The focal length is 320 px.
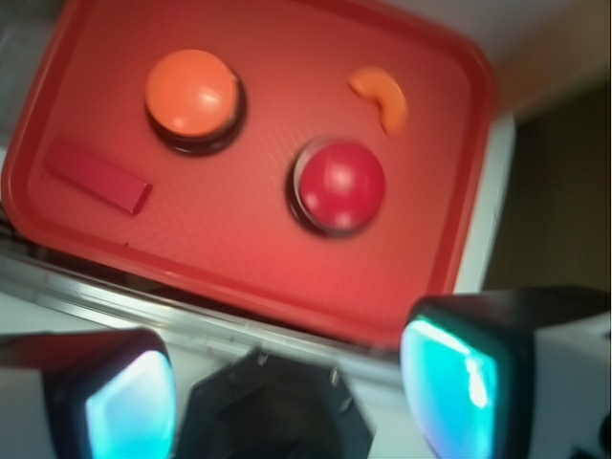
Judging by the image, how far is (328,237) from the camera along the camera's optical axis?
274 millimetres

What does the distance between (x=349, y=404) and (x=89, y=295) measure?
23.1cm

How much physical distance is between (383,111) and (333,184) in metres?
0.094

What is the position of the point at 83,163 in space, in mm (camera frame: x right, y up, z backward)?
(-175, 60, -257)

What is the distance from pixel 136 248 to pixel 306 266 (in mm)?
145

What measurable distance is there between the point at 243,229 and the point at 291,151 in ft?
0.263

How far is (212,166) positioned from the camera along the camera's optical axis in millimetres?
271

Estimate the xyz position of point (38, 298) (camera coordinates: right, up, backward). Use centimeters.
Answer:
(-21.0, -5.4, -24.8)

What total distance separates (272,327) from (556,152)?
0.312m

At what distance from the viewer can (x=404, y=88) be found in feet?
0.938

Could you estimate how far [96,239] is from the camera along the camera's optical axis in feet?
0.845

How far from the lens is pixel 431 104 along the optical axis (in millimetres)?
287

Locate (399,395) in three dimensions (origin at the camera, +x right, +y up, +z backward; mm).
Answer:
(95, -141, -270)

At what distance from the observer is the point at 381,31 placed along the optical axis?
0.287 metres

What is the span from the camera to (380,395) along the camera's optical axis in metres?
0.268

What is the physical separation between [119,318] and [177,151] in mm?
149

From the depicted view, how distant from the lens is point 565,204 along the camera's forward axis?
10.67 inches

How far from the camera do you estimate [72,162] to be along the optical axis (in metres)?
0.258
